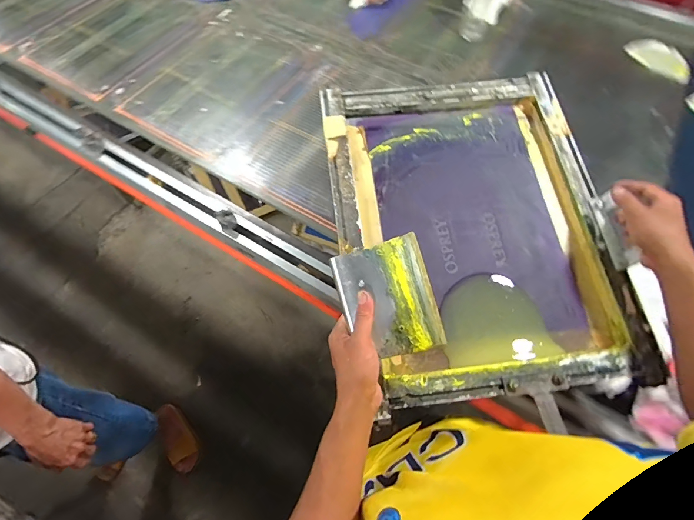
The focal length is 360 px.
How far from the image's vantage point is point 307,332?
58.46 inches

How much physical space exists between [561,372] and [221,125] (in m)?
0.879

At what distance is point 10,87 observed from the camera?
921mm

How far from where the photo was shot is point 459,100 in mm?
644

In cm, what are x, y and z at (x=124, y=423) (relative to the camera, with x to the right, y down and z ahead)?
(-55.7, 40.8, 89.8)

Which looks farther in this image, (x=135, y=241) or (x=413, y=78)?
(x=135, y=241)

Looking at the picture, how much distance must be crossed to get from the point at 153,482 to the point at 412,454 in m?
1.209

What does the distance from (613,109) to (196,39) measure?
1163mm

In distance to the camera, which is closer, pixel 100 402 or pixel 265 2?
pixel 100 402

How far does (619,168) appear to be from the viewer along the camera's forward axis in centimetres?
78.8

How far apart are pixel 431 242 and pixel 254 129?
579mm

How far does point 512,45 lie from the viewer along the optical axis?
3.482 ft

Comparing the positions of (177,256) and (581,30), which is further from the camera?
(177,256)

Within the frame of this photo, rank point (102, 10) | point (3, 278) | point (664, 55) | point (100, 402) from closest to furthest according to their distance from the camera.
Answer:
point (100, 402), point (664, 55), point (102, 10), point (3, 278)

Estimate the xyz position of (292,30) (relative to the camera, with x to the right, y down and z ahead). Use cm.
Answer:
(-16.4, -68.3, 107.0)

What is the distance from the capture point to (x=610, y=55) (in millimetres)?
1010

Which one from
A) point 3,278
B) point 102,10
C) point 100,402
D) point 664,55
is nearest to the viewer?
point 100,402

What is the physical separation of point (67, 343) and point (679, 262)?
1.885 metres

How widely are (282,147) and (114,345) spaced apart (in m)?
1.168

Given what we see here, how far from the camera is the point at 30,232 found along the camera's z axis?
5.435 feet

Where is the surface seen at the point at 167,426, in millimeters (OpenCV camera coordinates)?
(-670, 619, 1337)

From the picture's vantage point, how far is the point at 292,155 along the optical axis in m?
0.866

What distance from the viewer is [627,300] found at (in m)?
0.521
